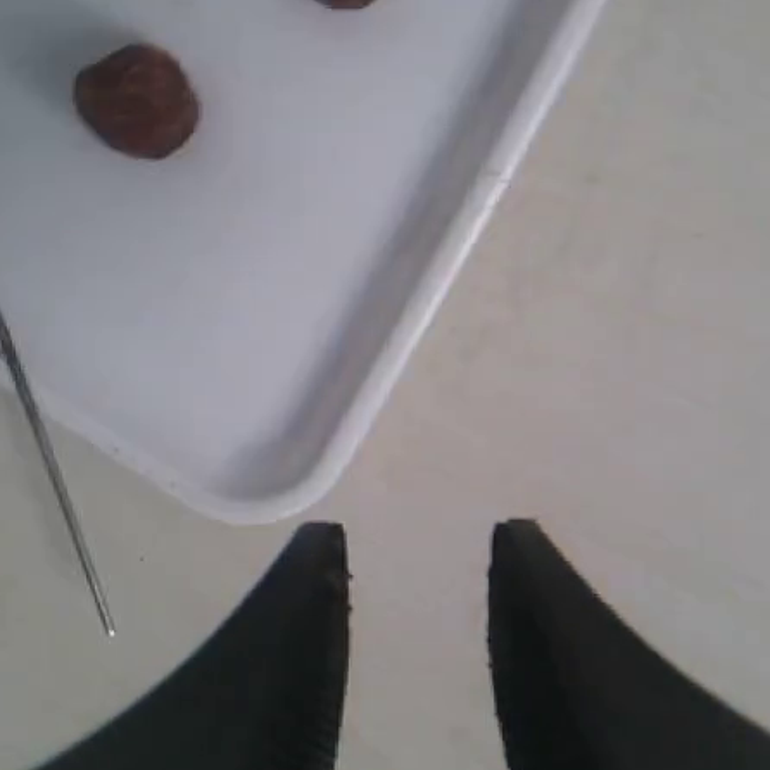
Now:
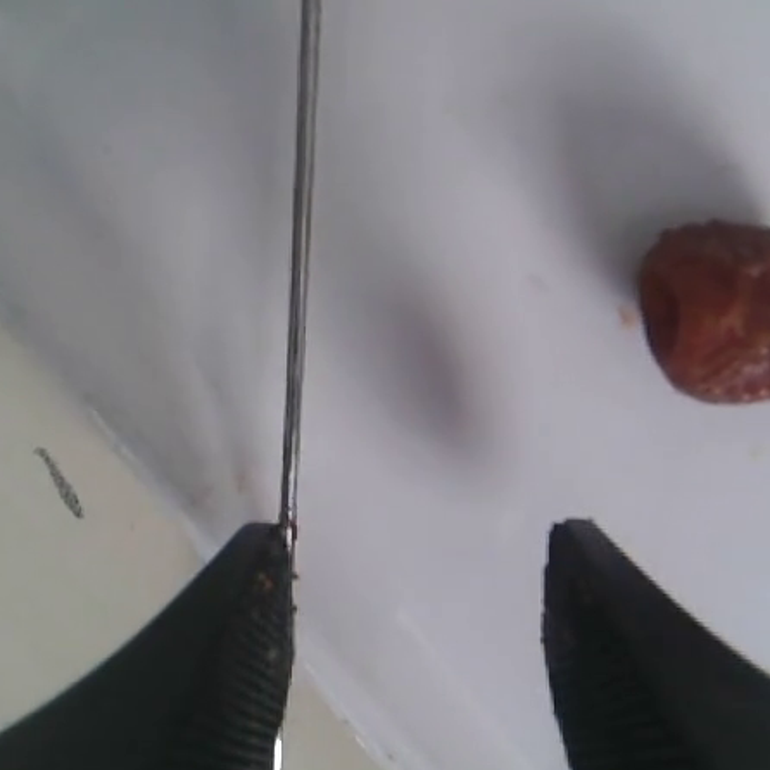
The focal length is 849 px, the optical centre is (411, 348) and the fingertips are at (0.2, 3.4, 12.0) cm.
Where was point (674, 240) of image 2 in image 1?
[83, 76]
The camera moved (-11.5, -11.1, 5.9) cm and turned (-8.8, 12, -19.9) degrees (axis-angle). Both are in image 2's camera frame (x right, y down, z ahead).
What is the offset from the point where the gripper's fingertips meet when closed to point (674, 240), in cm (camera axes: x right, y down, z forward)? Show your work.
In image 1: (83, 76)
Lens distortion: small
Without the rotation = (83, 76) rotated by (8.8, -12, 19.9) degrees = (-11, -263)
Parallax in x = -11 - 674 = -685 px
Pixels from centre = -11 - 411 = -422 px
Depth = (focal length · move right - pixels from centre · move ahead) / parallax = (849 · (-11.5) - (-422) · 5.9) / (-685) = (-9763.5 - (-2489.8)) / (-685) = -7273.7 / (-685) = 10.6 cm
Right of the camera = (x - centre x) · depth / focal length = (674 - 411) · 10.6 / 849 = 3.3 cm
Down from the camera = (y - centre y) · depth / focal length = (240 - 348) · 10.6 / 849 = -1.3 cm
Offset = (right, down, depth) - fingertips = (3.3, -1.3, 10.6) - (0.2, 3.4, 12.0) = (3.1, -4.7, -1.4) cm
If I closed now, would that point be between the fingertips? no
